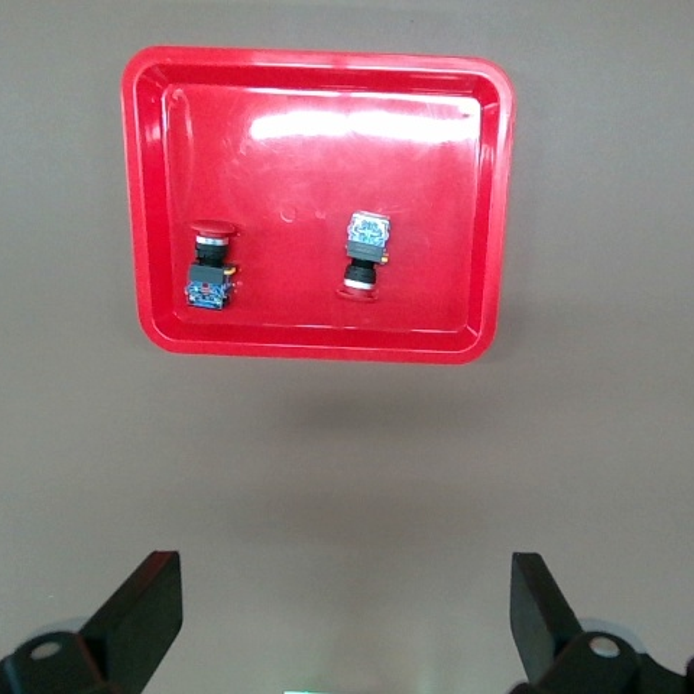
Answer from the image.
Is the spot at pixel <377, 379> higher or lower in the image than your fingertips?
higher
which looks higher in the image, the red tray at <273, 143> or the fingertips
the red tray at <273, 143>
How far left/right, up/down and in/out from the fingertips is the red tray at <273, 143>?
left 9 cm / up 22 cm / forward 36 cm
